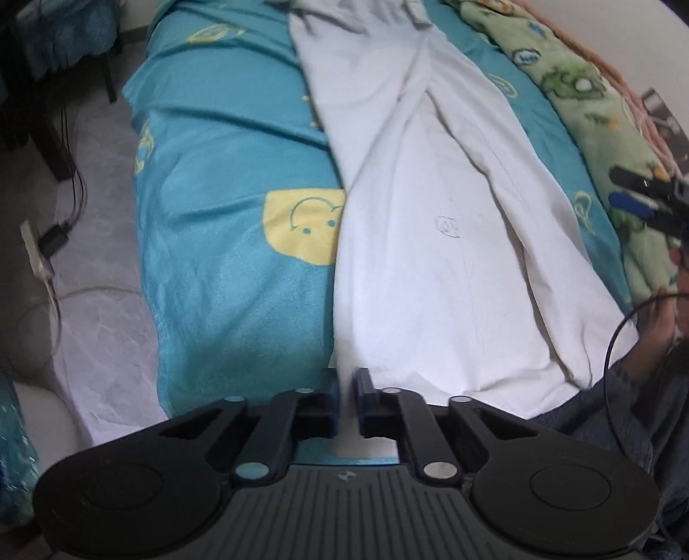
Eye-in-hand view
From where this photo was taken, how far away is the point at (580,259)? Answer: 27.8 cm.
Check if the bed at (224,267) is closer to camera than the point at (555,249). Answer yes or no. Answer: Yes.
From where this photo was taken, how far away is the point at (372,240)? Answer: 19.2 cm.
Quick check: how far is the point at (379,251) from the bed at (224,267)? Answer: 10.1 cm.
